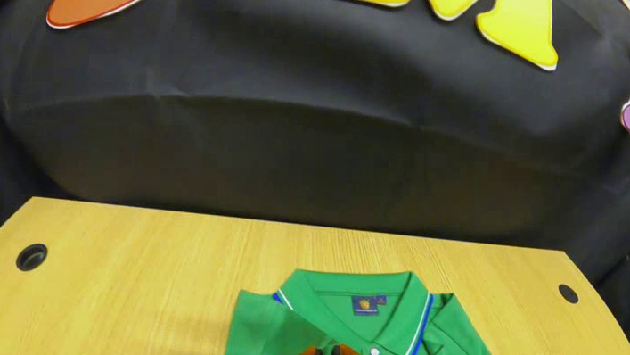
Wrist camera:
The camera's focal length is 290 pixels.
the point at column 184, row 243/the point at column 276, row 201 farther from lens: point at column 276, row 201
which farther the green polo shirt @ column 331, row 320 vs the point at column 317, row 59: point at column 317, row 59
the point at column 505, row 287 range from camera (metres): 0.303
sensor-to-point at column 275, row 180 distance (metres): 0.347
